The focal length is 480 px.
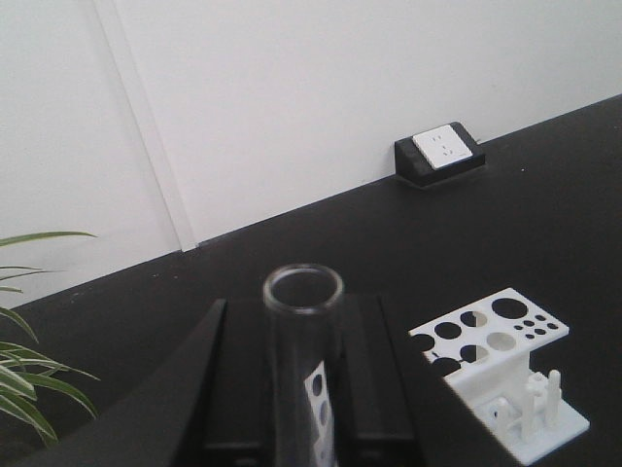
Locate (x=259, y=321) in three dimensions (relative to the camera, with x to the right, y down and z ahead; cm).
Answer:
(-0.9, 2.4, 10.7)

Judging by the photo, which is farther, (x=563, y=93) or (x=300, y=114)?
(x=563, y=93)

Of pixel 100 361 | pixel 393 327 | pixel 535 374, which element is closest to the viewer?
pixel 393 327

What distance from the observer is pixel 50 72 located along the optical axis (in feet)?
2.218

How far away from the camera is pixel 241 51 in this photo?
2.515 ft

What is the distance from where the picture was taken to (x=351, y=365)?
0.297ft

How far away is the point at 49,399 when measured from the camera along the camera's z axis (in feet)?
1.927

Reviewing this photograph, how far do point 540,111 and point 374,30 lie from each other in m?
0.464

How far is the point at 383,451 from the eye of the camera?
0.244 ft

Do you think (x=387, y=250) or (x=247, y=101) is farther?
(x=247, y=101)

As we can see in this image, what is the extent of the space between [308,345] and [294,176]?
803 millimetres

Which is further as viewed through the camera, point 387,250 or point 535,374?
point 387,250

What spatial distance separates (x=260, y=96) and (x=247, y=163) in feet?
0.386

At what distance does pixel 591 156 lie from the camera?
0.888m

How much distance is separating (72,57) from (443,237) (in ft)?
1.972

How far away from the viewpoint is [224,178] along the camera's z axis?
835mm

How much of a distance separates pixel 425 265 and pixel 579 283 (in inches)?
7.44

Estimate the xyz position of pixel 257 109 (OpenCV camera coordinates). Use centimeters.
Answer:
(-7.5, -17.4, 81.1)

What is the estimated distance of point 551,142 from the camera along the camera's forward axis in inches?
38.21

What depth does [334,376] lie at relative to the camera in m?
0.094

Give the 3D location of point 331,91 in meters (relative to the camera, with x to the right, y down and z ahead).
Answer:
(0.054, -0.213, 0.852)

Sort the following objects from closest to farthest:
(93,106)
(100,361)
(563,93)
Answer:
(100,361), (93,106), (563,93)

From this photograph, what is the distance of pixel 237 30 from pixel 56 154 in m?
0.332
